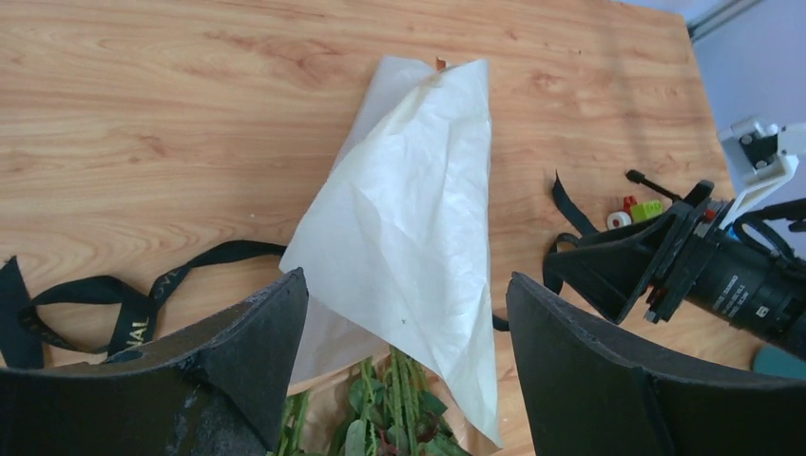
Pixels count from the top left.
What is the distance between the camera and the paper at (x=390, y=244)? No need to be exact. 22 centimetres
L/R offset to the paper at (x=390, y=244) from the tips? No need to be exact. Left by 1 centimetre
